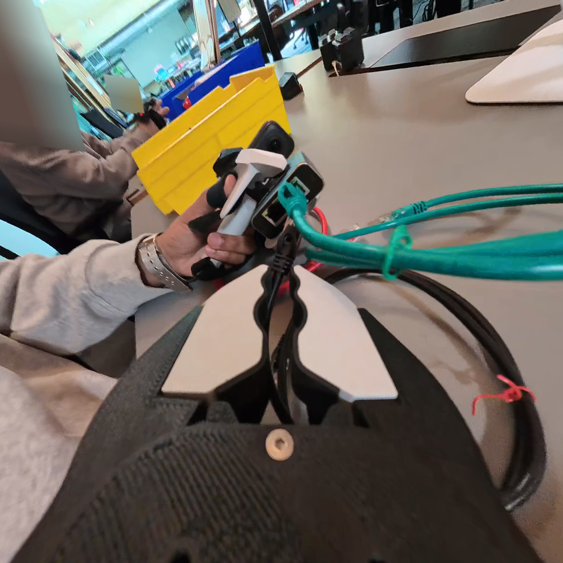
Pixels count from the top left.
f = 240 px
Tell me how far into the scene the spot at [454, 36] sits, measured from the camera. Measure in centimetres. 38.9 centimetres
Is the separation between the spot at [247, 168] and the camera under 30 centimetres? Yes
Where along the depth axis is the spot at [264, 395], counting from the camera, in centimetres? 17.4 centimetres
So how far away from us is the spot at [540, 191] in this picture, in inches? 6.5 inches
